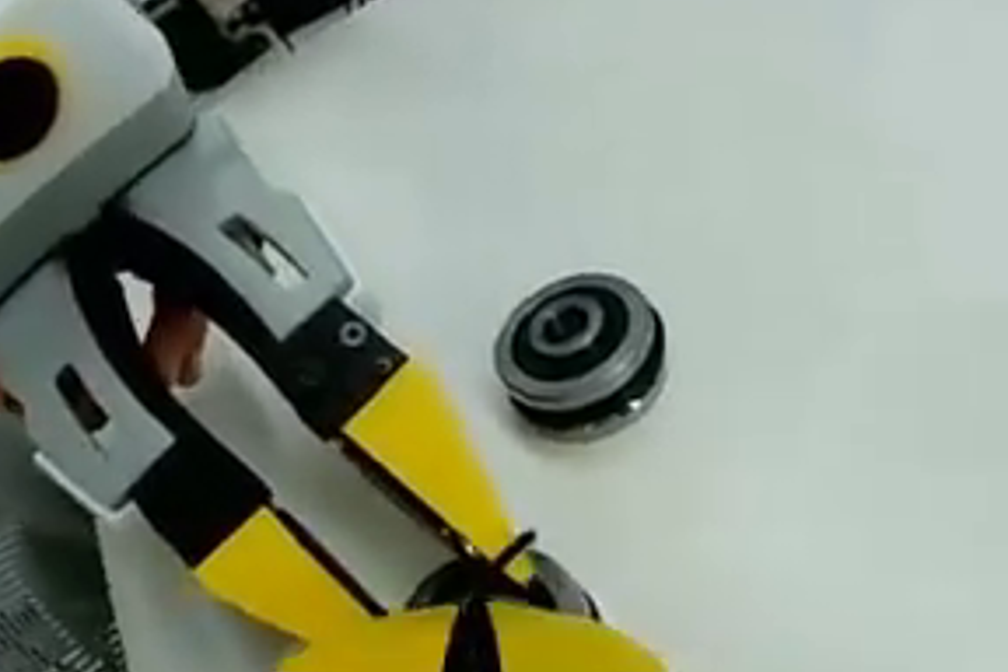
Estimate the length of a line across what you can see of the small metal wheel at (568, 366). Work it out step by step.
Real span ≈ 4.1 cm
Opposite edges: (513, 404), (652, 311)
Span in the image = √((652 - 513)² + (404 - 311)²) = 167 px
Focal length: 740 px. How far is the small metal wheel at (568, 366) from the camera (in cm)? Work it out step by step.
Distance from the camera = focal length · real span / span in the image = 740 · 4.1 / 167 = 18.2 cm
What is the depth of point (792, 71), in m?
0.258
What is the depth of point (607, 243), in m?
0.233
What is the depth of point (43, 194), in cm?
14.2
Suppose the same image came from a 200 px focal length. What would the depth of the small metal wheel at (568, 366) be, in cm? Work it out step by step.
Distance from the camera = focal length · real span / span in the image = 200 · 4.1 / 167 = 4.9 cm
